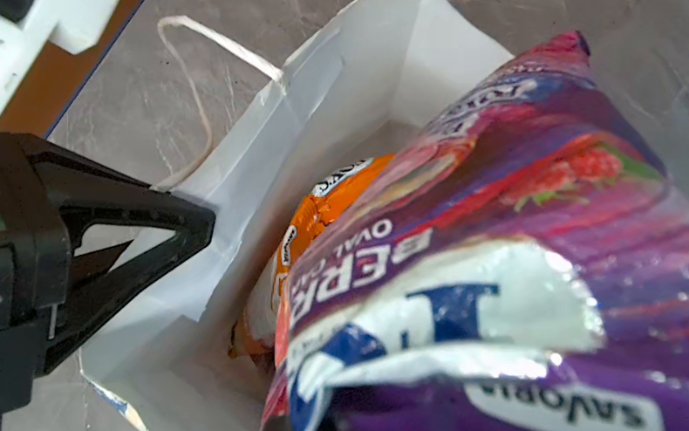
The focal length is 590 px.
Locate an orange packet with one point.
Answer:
[324, 204]

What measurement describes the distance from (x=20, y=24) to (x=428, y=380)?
0.439 ft

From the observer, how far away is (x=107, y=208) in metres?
0.196

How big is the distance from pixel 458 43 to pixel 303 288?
183 millimetres

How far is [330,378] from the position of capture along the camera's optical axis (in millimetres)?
89

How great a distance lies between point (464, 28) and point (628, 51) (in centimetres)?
33.5

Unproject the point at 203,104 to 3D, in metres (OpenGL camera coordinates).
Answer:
(-0.151, 0.111, -0.603)

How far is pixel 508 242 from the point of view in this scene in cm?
8.9

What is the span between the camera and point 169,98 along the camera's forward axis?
61.6 centimetres

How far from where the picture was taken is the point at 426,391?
89 millimetres

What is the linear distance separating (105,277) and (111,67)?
50.1cm

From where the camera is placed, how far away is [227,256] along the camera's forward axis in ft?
0.890

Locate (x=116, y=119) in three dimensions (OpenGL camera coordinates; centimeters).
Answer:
(-25.3, 10.0, -62.4)

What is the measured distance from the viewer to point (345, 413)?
93 mm

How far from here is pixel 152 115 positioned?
0.615 meters
